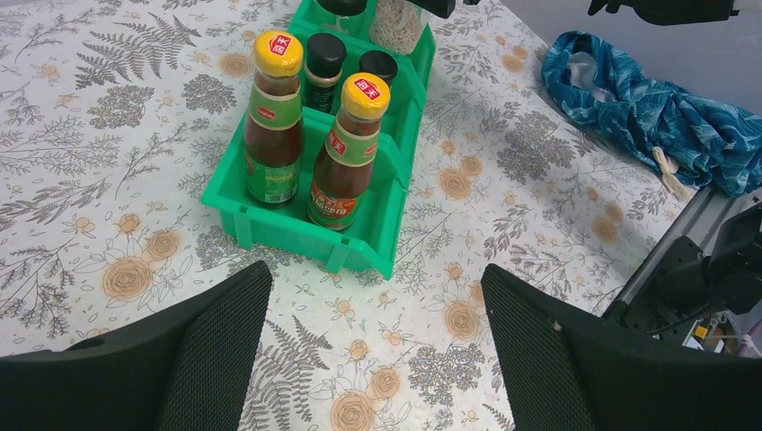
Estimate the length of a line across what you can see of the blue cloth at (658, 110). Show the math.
Actual span ~ 12.9 cm
Edges: (636, 156), (672, 83)
Span in pixels = sqrt((672 - 636)**2 + (156 - 83)**2) = 81 px
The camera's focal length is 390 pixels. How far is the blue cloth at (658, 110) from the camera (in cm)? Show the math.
Distance from the camera = focal length * actual span / span in pixels = 390 * 12.9 / 81 = 62.1 cm
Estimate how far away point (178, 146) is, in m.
0.41
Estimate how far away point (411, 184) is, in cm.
47.3
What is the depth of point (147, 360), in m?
0.07
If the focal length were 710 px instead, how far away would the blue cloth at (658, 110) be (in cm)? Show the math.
Distance from the camera = focal length * actual span / span in pixels = 710 * 12.9 / 81 = 113.1 cm
